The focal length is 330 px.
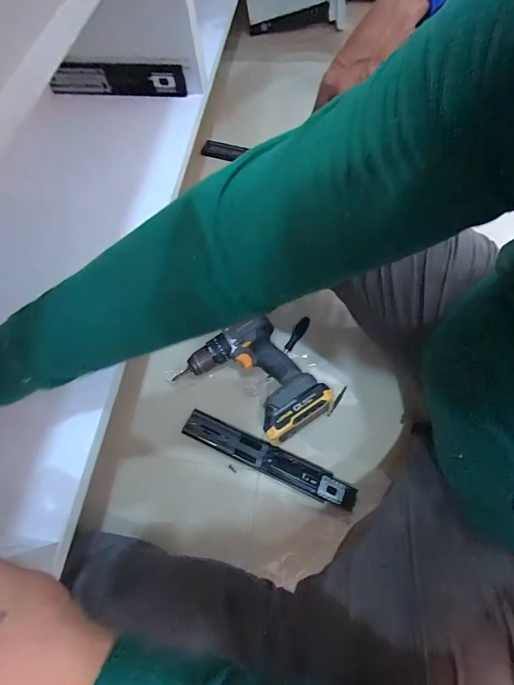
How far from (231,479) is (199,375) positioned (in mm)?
184

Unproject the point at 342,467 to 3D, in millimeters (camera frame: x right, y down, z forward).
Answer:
(137, 202, 532)

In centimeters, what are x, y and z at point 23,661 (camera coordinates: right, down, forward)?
(-12.1, 16.6, 17.2)

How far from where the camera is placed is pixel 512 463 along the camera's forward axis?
0.852 ft

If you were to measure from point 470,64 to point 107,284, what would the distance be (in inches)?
10.79

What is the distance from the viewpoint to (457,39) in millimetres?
158

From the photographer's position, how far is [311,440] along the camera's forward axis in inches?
21.63

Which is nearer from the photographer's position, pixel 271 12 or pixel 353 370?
pixel 353 370

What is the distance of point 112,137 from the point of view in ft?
2.311

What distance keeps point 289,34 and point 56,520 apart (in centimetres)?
145.7

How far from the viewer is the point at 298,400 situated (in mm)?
488

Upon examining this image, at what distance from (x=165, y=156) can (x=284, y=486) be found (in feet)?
2.406

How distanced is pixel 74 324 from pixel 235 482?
363 millimetres

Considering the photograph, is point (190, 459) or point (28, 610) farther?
point (190, 459)

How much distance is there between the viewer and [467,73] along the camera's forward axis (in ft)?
0.550

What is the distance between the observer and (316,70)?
981 millimetres

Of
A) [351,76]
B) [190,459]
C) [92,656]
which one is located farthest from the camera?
[190,459]

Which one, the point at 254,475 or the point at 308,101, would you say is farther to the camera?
the point at 308,101

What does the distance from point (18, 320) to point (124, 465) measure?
0.332 meters

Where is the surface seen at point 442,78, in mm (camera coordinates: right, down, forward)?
(95, -135, 169)

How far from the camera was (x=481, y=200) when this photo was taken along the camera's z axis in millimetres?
218

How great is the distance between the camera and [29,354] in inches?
11.32

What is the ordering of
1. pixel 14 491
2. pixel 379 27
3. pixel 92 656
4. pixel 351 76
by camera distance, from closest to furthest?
pixel 92 656, pixel 14 491, pixel 379 27, pixel 351 76
